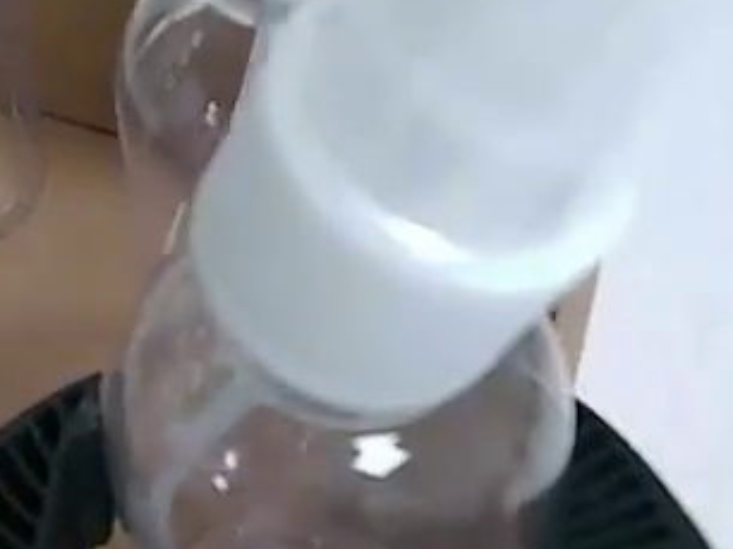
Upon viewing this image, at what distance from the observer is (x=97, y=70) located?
26.7cm

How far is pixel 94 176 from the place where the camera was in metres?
0.269

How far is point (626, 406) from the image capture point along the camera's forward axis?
0.240 m

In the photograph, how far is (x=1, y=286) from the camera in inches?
9.67

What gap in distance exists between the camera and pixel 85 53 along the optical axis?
264 mm

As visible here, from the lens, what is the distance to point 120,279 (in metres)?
0.251

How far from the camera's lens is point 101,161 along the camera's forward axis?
0.894 ft

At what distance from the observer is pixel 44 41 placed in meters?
0.263
